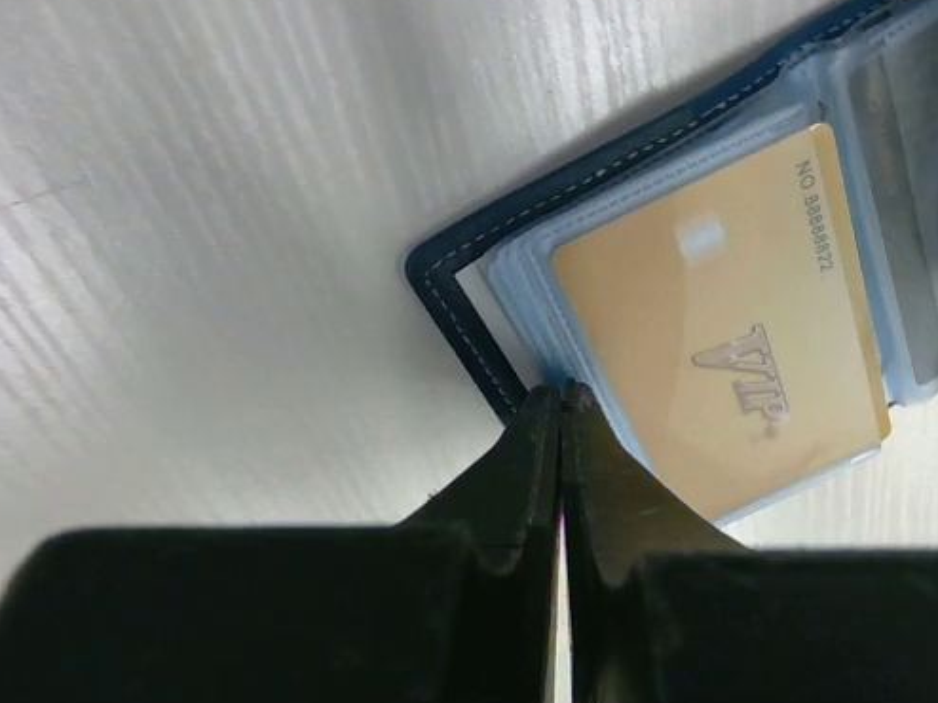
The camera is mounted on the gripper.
Question: Say someone nudges the card holder @ (923, 69) straight away from the middle of the picture. Would it slide right or left?
Answer: Right

Question: In a list sorted by decreasing x-coordinate, would an object exactly at the image centre come before or after the gold card @ (718, 297)?
Answer: After

